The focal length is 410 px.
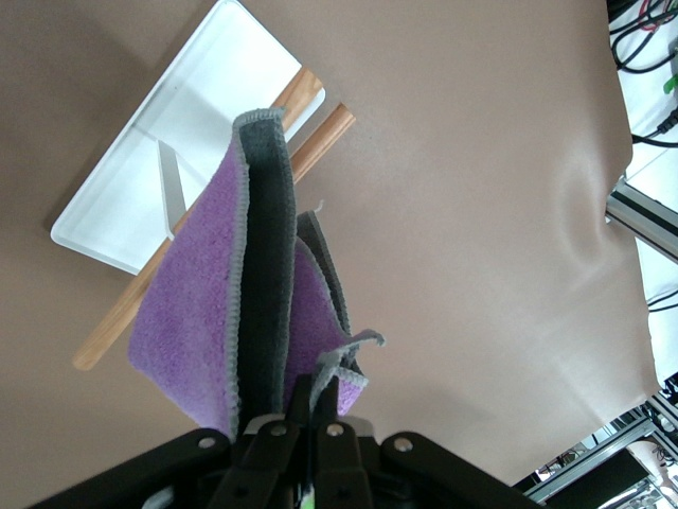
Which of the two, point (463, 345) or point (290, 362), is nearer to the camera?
point (290, 362)

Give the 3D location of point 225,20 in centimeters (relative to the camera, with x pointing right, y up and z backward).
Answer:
(-8.3, 16.9, -28.8)

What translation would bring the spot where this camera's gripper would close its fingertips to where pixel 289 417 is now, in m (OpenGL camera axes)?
(-0.006, 0.013, 0.036)

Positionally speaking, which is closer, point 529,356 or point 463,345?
point 463,345

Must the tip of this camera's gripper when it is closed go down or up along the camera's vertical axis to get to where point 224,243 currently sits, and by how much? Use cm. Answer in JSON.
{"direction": "up", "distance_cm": 6.9}

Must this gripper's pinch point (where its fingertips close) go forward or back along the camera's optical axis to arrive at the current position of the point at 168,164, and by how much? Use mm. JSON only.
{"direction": "forward", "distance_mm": 153}

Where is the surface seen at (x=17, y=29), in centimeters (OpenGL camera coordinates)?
(-20.3, 14.4, -25.6)

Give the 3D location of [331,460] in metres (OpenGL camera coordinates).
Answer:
(-0.003, -0.050, -0.101)

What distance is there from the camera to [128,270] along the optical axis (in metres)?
0.382

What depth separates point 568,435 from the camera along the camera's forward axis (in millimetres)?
1337

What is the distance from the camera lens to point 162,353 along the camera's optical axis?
0.188 m

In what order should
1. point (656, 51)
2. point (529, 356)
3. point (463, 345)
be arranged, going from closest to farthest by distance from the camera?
point (656, 51)
point (463, 345)
point (529, 356)

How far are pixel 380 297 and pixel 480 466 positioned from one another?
36.09 inches

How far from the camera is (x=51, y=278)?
1.194ft

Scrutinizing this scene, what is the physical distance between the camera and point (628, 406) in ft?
4.528

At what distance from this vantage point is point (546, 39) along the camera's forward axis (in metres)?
0.395

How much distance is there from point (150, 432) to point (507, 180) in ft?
1.852

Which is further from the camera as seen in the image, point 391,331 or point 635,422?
point 635,422

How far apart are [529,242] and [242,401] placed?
21.08 inches

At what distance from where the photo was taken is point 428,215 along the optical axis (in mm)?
486

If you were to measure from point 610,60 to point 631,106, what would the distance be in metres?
0.090

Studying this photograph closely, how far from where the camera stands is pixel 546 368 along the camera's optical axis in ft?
3.001

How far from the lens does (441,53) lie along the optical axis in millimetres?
367

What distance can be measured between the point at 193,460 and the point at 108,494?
0.019m

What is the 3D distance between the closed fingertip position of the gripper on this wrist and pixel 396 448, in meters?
0.062

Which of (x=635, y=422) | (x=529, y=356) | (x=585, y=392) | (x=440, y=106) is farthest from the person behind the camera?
(x=635, y=422)
